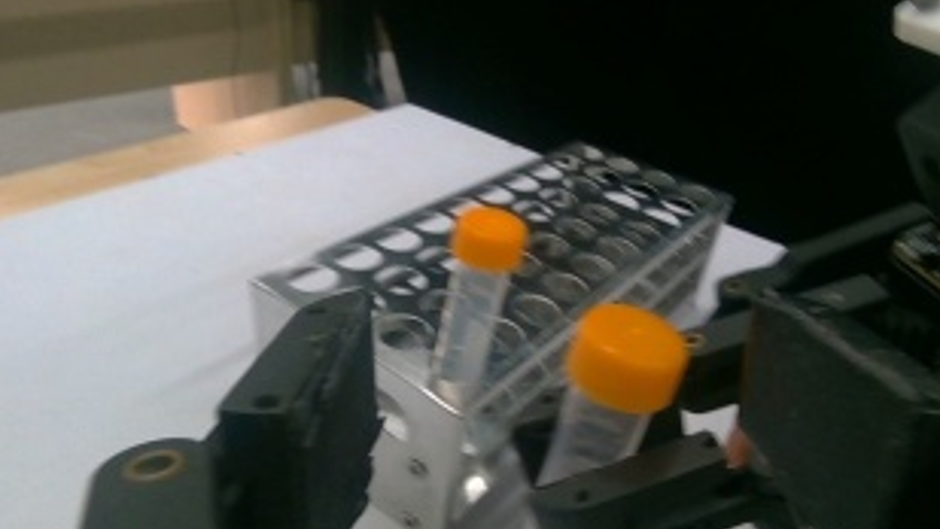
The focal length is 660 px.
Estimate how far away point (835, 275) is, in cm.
16.6
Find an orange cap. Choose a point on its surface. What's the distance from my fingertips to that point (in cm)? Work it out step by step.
Where the fingertips would meet: at (552, 365), depth ≈ 11.2 cm
Orange cap: at (628, 354), depth ≈ 11.6 cm
Ahead = object depth − fingertip depth = 11.6 − 11.2 = 0.4 cm
Right of the fingertips ≈ 1.4 cm
Down from the fingertips ≈ -0.2 cm
Straight-line distance = √(ahead² + right² + down²) = √(0.4² + 1.4² + (-0.2)²) = 1.5 cm
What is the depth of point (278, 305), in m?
0.24
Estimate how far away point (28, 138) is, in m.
1.96
